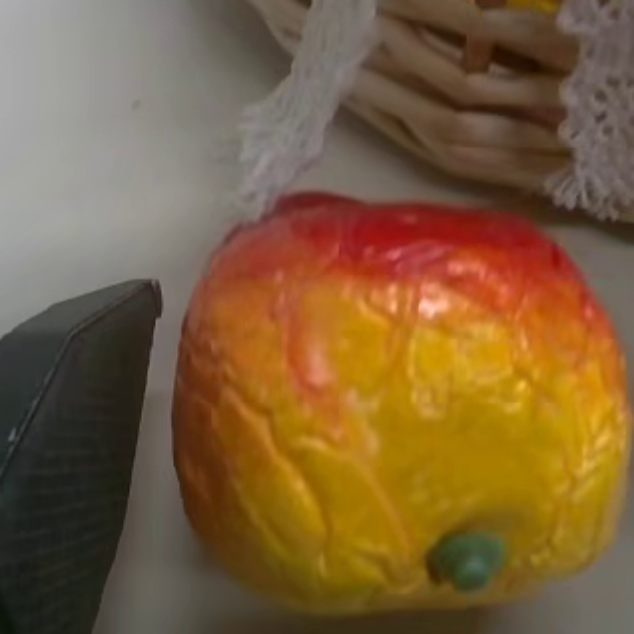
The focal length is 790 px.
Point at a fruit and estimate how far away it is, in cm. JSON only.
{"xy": [397, 401], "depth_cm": 7.3}
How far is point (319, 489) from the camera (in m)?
0.070
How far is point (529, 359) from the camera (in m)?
0.076
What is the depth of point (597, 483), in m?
0.078
